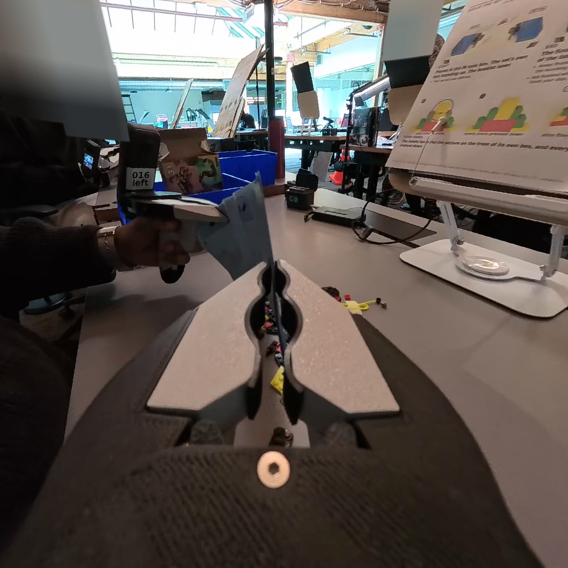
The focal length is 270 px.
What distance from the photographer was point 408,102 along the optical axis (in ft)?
6.039

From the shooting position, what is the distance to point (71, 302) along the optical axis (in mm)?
1591

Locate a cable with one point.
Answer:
[360,235]

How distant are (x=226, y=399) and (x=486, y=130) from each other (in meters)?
0.461

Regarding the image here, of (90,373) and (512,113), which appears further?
(512,113)

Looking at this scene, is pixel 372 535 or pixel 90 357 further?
pixel 90 357

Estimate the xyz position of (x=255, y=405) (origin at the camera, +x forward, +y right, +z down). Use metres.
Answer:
(0.078, -0.009, 0.036)

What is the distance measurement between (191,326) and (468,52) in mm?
543

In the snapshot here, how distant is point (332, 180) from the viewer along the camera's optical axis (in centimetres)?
388.3

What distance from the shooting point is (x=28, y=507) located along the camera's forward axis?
171 mm

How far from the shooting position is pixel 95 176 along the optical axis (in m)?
0.975

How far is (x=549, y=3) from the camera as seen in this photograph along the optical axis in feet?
1.086

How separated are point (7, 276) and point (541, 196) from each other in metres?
0.657

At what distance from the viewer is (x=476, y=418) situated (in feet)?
0.785

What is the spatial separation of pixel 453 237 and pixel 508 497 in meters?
0.421

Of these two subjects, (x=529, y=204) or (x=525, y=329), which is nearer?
(x=529, y=204)

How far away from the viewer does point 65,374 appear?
27.7cm

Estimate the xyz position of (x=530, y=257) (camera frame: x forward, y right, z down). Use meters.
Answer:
(0.500, 0.441, -0.047)

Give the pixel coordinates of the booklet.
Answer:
[242, 228]
